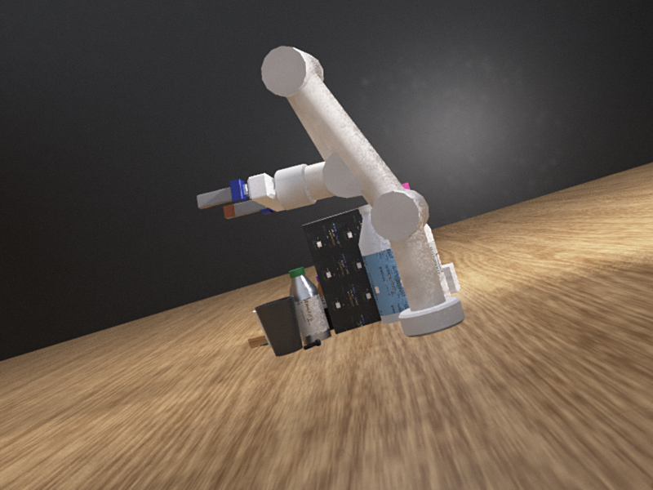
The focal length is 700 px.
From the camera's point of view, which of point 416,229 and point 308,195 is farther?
point 308,195

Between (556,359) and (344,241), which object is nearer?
(556,359)

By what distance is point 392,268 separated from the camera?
48.24 inches

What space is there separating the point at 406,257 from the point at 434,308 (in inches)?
3.34

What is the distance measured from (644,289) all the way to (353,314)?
0.553m

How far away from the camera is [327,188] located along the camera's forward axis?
1.062 meters

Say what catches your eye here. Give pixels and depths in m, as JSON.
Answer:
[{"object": "cup", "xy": [281, 325], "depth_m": 1.231}, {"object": "bottle", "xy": [381, 270], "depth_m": 1.226}]

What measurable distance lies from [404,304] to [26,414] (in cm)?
89.1

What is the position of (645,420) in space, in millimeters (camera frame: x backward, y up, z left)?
(-472, -119, -216)

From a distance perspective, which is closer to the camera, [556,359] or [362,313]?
[556,359]

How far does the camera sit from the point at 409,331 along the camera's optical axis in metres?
1.033

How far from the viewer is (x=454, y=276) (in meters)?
1.383

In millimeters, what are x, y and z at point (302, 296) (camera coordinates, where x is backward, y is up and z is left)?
(-1274, -95, 44)

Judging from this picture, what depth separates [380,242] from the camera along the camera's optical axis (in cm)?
122.4

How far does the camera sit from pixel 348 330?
1.300 meters

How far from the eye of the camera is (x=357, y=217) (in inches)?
50.94

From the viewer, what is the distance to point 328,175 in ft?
3.475

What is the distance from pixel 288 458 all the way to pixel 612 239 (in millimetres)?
1037
